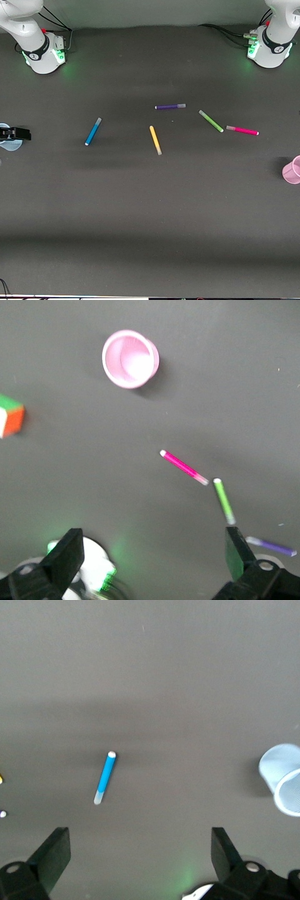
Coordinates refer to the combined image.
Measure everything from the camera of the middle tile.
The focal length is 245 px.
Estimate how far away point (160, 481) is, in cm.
60.3
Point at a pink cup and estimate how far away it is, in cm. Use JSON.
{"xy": [129, 358], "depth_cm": 50.4}
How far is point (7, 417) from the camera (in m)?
0.52
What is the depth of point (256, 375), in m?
0.50
